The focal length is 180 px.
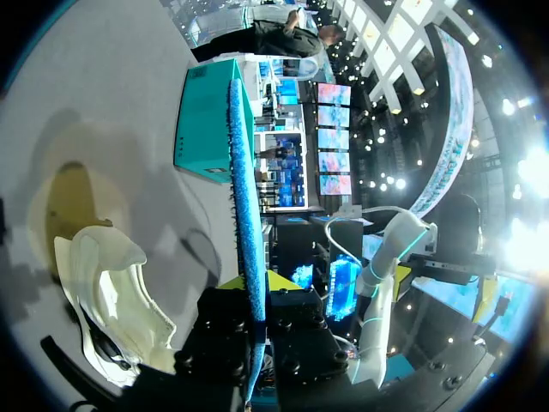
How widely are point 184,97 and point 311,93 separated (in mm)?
7236

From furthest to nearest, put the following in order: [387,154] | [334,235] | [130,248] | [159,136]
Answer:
[387,154] > [334,235] > [159,136] > [130,248]

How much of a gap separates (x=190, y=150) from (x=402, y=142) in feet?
19.078

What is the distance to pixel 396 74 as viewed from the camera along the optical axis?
10.423ft

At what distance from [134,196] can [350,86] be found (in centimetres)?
802.3

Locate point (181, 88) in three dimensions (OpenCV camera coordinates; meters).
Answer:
(-0.227, -0.304, 0.362)

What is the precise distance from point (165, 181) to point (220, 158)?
132mm

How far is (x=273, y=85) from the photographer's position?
5.423m

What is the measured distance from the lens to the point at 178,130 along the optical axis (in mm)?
374

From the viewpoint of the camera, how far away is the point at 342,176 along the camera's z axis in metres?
6.220

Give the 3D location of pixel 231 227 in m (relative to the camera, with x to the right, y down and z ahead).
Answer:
(-0.184, 0.110, 0.878)

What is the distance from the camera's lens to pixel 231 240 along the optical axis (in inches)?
34.37

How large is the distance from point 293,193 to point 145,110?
6278 mm

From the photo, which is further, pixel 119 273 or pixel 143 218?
pixel 143 218

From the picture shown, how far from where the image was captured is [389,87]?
368.2 cm

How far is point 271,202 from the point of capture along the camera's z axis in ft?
21.123

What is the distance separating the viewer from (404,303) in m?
3.518

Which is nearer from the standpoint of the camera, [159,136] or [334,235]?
[159,136]

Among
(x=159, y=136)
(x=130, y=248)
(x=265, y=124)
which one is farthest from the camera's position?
(x=265, y=124)

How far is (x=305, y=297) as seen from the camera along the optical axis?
0.071 metres

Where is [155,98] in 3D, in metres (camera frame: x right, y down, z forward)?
(-0.232, -0.220, 0.271)

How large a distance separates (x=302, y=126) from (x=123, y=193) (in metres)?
6.763
